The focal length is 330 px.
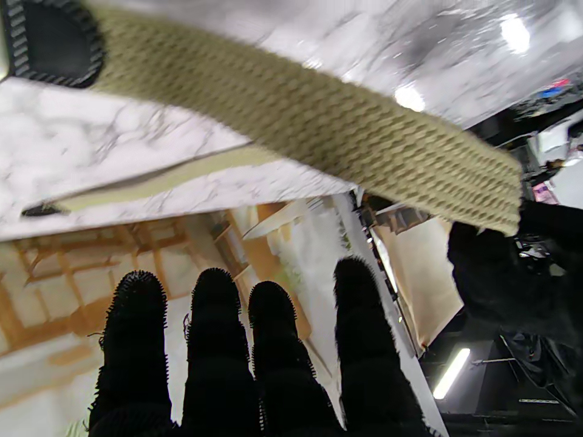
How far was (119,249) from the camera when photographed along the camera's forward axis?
646 mm

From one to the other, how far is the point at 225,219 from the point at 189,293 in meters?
0.279

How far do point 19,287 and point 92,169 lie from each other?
1.060 ft

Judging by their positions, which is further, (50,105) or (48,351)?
(48,351)

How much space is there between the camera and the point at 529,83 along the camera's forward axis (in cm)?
57.9

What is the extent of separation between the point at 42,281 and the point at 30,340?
91 mm

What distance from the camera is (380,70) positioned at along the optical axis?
33.4cm

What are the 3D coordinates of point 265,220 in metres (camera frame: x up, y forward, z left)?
(-0.008, 1.113, 0.086)

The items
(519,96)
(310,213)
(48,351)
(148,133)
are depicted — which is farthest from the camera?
(310,213)

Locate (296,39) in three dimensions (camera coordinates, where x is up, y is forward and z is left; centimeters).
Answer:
(12.9, 23.9, -0.4)

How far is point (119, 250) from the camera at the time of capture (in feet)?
2.113

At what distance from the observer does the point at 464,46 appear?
1.142 feet

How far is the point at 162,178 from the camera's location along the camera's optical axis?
1.191ft

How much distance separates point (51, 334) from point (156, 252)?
25.2cm

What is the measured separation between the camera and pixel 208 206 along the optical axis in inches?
22.18

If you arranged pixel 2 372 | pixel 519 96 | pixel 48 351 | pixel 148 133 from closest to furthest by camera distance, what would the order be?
pixel 148 133 → pixel 2 372 → pixel 48 351 → pixel 519 96

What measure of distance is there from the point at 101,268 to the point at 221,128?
0.428 metres

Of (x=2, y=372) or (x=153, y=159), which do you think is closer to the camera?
(x=153, y=159)

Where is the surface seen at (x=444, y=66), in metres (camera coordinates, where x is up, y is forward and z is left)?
(0.174, 0.377, -0.175)

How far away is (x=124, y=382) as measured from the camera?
8.5 cm

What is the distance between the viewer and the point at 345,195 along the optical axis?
151.3cm

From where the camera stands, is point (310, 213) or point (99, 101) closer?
point (99, 101)

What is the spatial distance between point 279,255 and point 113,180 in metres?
0.796
